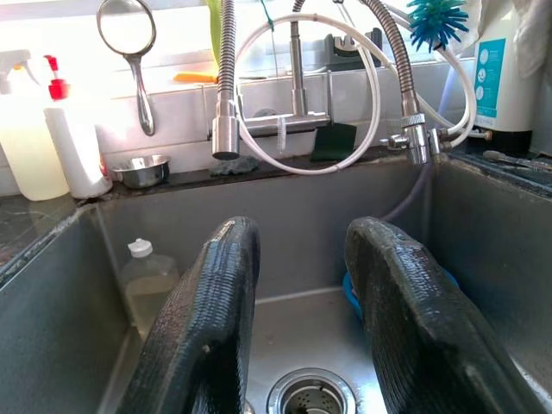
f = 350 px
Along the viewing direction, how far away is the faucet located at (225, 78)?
About 12 in
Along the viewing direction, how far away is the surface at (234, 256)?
About 3 in
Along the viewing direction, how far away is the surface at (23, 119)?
About 18 in
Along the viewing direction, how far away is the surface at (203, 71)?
About 22 in
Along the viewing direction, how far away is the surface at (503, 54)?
About 18 in
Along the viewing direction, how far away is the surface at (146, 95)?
About 20 in
